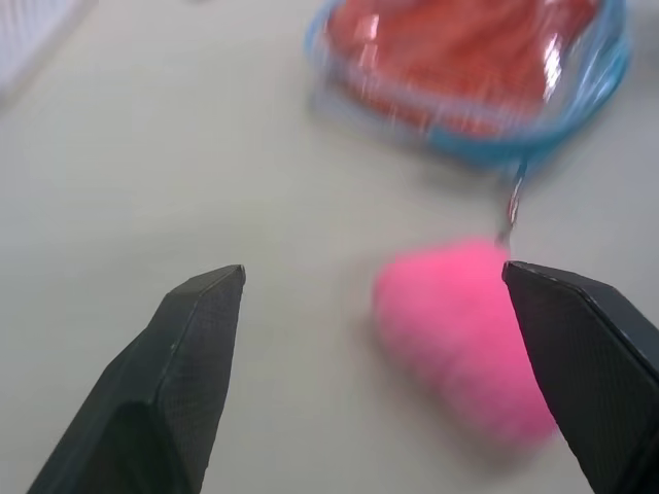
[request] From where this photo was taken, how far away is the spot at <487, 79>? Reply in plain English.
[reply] The distance between the lens and the spot at <487, 79> is 27.7 centimetres.
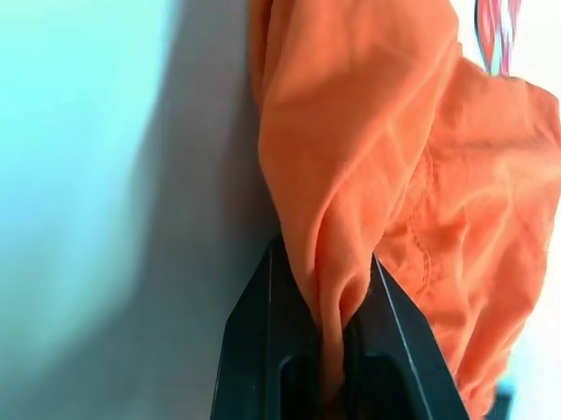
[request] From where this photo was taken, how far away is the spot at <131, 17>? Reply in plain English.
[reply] The distance between the lens and the spot at <131, 17> is 6.4 centimetres.
